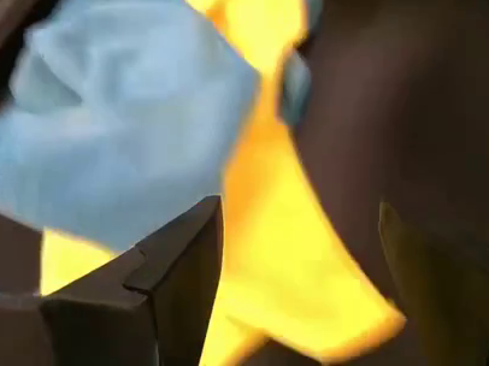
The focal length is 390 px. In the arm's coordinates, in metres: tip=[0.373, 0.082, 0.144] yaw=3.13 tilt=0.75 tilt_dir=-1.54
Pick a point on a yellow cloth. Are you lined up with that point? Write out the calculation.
Yellow cloth: at (296, 297)
Spot straight below the gripper: (295, 270)
Gap right in the image ~ 0.000 m
Gap up in the image ~ -0.015 m
Image right, in the arm's axes = (cos(yaw), sin(yaw)) = (cos(3.13), sin(3.13)) = (-1.000, 0.012)
Image up, in the arm's axes = (-sin(yaw), cos(yaw)) = (-0.012, -1.000)
Move = gap right * image right + gap up * image up = 0.000 * (-1.000, 0.012) + (-0.015) * (-0.012, -1.000) = (0.000, 0.015) m
Target = tip + move = (0.373, 0.082) + (0.000, 0.015) = (0.373, 0.097) m
Distance to move = sqrt(0.000**2 + 0.015**2) = 0.015 m
Lined up (within 0.02 m)? 0.015 < 0.02, so yes
